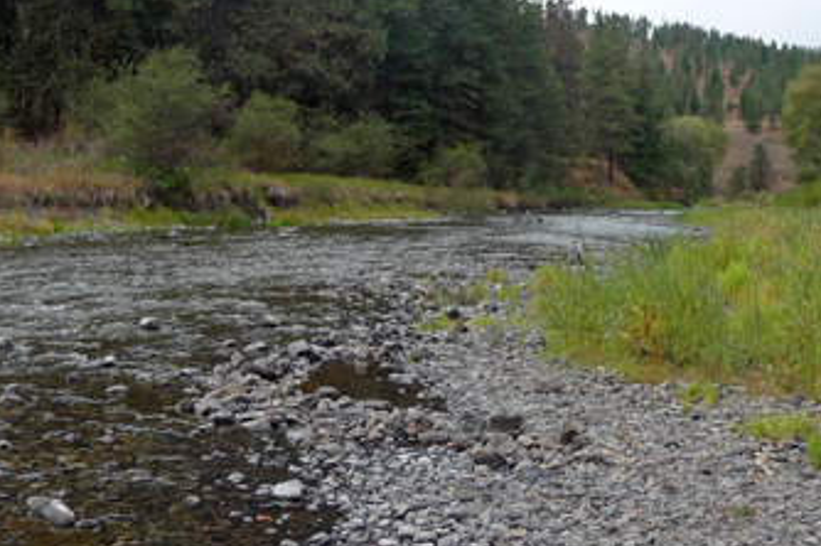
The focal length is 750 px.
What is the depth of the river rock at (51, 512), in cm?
514.6
